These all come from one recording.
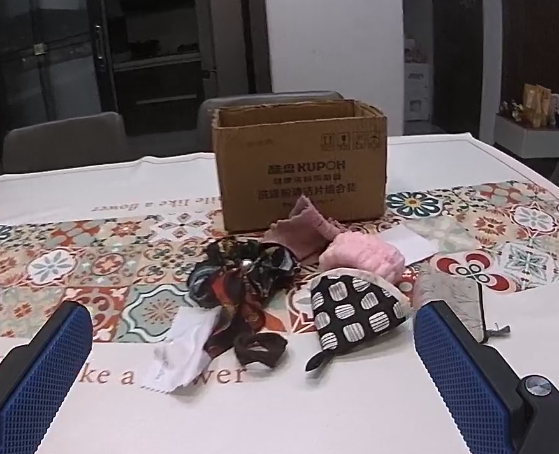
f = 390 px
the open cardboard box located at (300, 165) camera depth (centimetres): 50.1
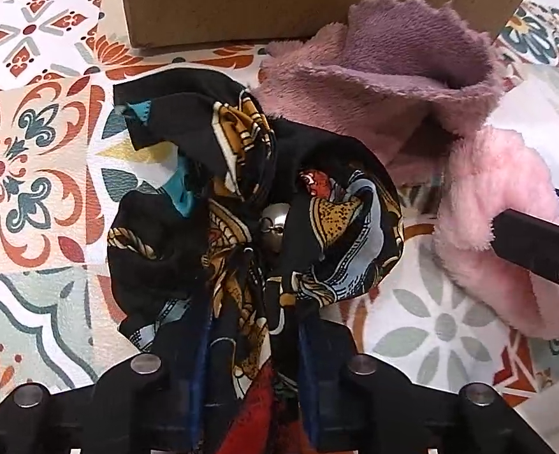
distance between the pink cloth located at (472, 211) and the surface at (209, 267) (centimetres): 9.4
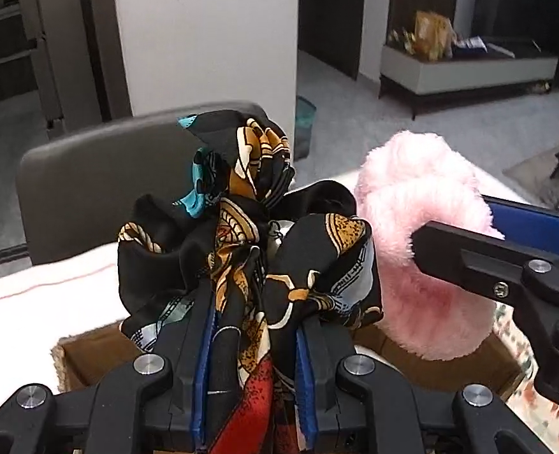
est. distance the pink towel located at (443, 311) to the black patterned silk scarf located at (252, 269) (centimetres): 7.7
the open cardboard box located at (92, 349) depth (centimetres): 20.4
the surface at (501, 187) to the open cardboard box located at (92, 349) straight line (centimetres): 60.0
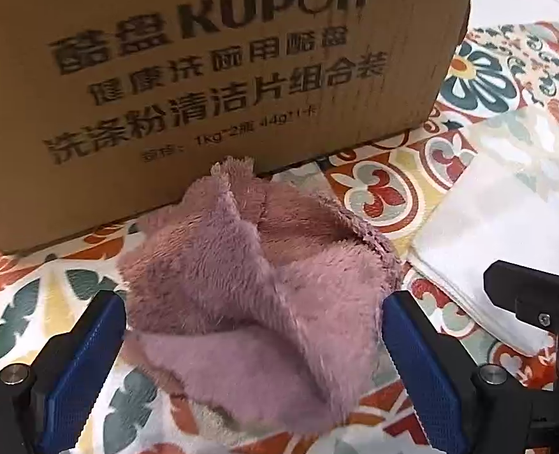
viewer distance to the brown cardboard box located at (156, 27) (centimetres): 9.6
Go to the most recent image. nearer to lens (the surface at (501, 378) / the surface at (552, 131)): surface at (501, 378)
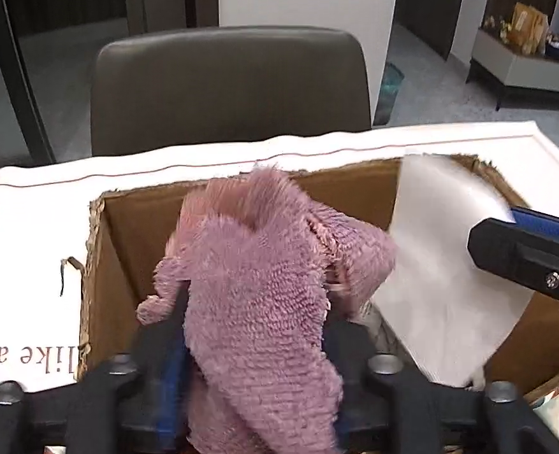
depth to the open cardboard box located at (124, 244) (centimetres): 20.4
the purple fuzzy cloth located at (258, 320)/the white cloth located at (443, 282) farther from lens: white cloth
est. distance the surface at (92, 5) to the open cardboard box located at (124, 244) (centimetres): 308.8
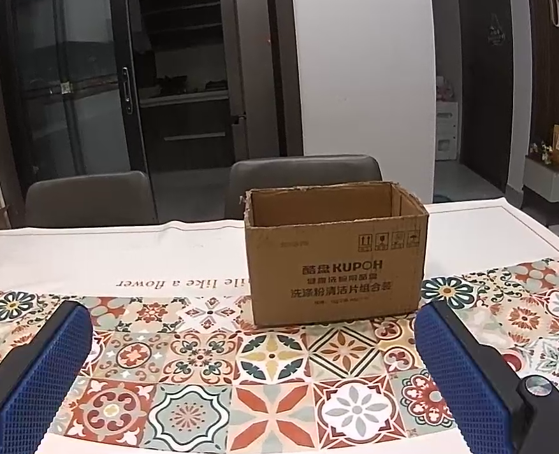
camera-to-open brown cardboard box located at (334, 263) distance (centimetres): 48.0
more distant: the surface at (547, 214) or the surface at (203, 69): surface at (203, 69)
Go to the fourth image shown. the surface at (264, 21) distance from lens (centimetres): 10.9
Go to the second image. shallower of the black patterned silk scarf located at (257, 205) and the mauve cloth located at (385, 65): black patterned silk scarf
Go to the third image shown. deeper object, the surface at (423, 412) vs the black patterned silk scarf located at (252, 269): black patterned silk scarf located at (252, 269)
